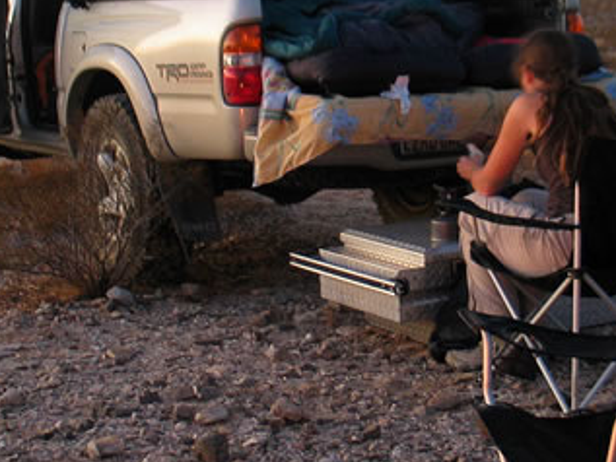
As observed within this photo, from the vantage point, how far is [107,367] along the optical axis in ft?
16.5

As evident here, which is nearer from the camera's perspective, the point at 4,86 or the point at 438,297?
the point at 438,297

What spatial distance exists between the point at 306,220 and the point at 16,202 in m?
1.95

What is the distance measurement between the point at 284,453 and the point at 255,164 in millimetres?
1524

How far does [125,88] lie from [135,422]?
2.16 meters

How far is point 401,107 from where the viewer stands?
5.17m

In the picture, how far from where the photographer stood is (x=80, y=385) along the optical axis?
4821 mm

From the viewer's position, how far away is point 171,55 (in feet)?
18.4

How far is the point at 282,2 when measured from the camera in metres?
5.84

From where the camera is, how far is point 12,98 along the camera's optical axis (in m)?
7.42

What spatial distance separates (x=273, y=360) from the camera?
507cm

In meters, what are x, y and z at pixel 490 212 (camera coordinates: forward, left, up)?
(4.39, -0.63, 0.06)

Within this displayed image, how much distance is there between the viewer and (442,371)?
4858 millimetres

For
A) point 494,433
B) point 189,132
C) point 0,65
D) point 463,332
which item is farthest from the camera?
point 0,65

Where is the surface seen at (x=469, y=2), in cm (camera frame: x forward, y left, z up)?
(625, -80, 113)

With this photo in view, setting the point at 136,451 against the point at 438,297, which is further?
the point at 438,297

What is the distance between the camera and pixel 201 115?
550cm

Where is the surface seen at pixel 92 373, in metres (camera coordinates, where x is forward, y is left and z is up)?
(4.96, 0.83, -0.55)

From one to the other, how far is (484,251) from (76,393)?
63.4 inches

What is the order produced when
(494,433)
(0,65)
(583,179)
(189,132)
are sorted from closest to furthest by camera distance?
(494,433) < (583,179) < (189,132) < (0,65)

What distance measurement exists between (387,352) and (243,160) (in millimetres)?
1075

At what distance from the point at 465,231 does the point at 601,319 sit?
83 centimetres
